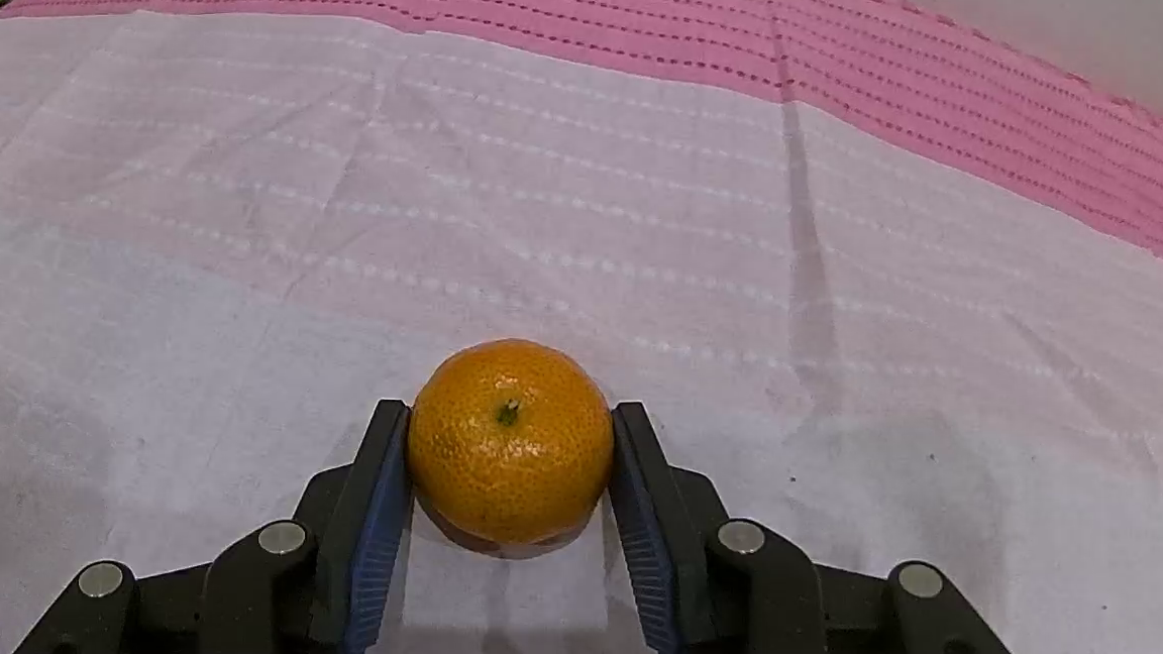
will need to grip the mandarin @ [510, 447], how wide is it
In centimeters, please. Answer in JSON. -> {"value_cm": 3.6}
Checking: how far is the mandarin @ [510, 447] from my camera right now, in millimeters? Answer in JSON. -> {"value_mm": 98}
